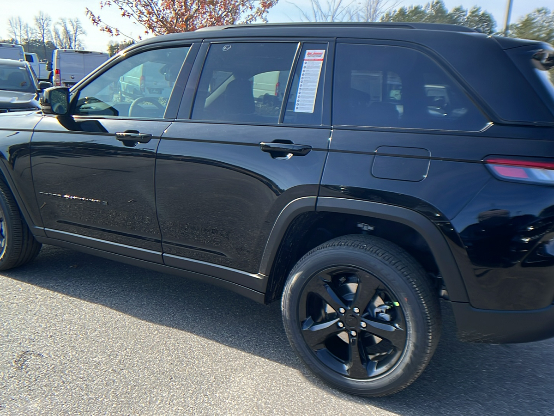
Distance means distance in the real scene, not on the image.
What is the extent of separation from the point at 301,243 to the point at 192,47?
1438mm

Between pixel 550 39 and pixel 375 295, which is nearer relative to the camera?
pixel 375 295

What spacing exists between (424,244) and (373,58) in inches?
38.6

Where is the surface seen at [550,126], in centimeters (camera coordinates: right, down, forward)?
(116, -35, 201)

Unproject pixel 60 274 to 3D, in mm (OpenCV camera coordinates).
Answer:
(-1782, 550, 3987)

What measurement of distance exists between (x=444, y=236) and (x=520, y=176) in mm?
400

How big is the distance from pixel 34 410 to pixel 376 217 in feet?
6.13

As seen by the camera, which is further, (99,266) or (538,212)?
(99,266)

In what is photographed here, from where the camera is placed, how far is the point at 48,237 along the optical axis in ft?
11.9

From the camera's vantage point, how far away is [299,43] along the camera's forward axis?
2.69 m

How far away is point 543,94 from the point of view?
206cm

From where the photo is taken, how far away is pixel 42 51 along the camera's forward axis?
8002 cm

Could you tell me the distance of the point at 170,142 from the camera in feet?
9.56

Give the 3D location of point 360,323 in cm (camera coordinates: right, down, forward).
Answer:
(42, 58, 240)

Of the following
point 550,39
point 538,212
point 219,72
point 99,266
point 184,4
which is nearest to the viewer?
point 538,212

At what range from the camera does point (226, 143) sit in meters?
2.72

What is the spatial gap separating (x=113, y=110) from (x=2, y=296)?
1589mm

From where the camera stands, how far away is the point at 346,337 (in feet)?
9.03

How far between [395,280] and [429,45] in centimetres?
113

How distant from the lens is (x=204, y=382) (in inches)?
100

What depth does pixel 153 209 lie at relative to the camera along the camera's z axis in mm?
3012

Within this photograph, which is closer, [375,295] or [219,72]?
[375,295]

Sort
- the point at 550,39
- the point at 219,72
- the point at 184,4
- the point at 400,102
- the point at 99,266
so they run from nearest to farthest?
the point at 400,102 → the point at 219,72 → the point at 99,266 → the point at 184,4 → the point at 550,39
